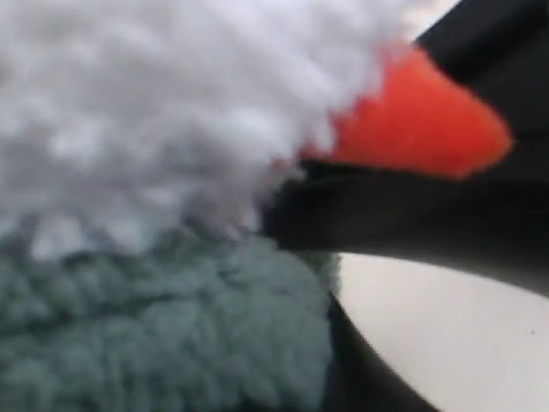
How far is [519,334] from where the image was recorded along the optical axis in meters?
0.300

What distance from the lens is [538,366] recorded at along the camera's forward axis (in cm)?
29.2

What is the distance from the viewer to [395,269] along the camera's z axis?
11.26 inches

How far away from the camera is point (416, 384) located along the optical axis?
250 mm

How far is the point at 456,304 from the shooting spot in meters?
0.291

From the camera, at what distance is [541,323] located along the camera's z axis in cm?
31.4

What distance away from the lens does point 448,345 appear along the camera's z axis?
0.893 feet

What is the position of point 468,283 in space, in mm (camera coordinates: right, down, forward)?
(106, 42, 305)

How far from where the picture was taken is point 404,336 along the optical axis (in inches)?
10.35

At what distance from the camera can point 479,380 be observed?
26.9 cm
